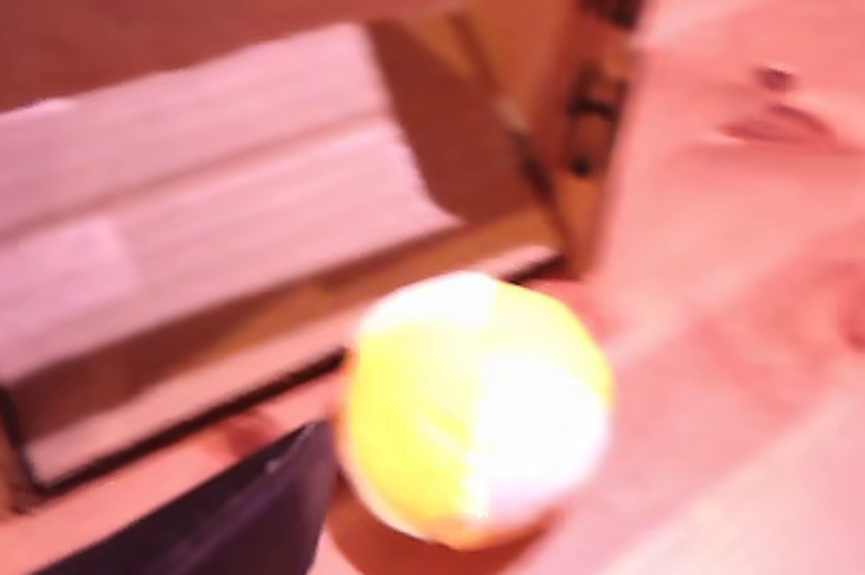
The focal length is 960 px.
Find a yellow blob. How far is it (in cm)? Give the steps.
Pixel: (476, 414)
Opposite edges: (350, 386), (609, 439)
Apparent span = √((609 - 350)² + (439 - 386)²) = 264 px
True span ≈ 5.3 cm
Depth = focal length · true span / apparent span = 960 · 5.3 / 264 = 19.3 cm
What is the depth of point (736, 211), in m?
0.292
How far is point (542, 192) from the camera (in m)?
0.262
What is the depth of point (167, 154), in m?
0.222
